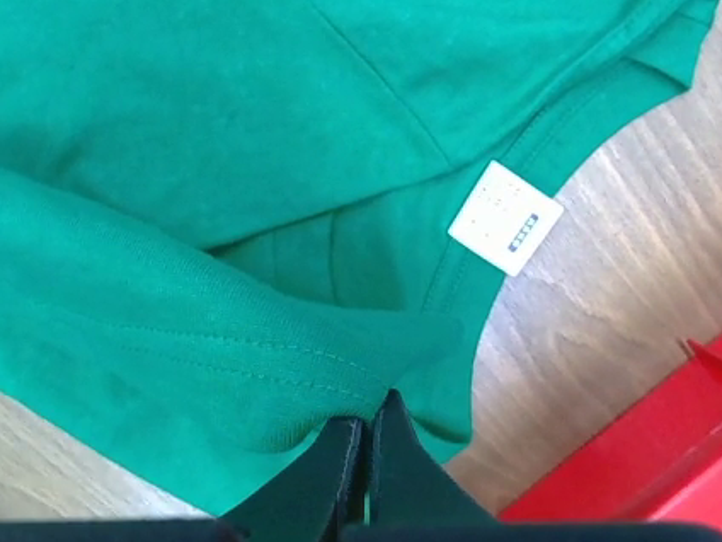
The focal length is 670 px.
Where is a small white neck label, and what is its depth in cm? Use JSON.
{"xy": [506, 219], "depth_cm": 24.0}
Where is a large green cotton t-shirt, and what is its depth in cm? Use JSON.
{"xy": [174, 144], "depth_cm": 22.1}
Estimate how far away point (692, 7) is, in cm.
22.8
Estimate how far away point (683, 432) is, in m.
0.24
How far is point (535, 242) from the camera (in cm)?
24.1
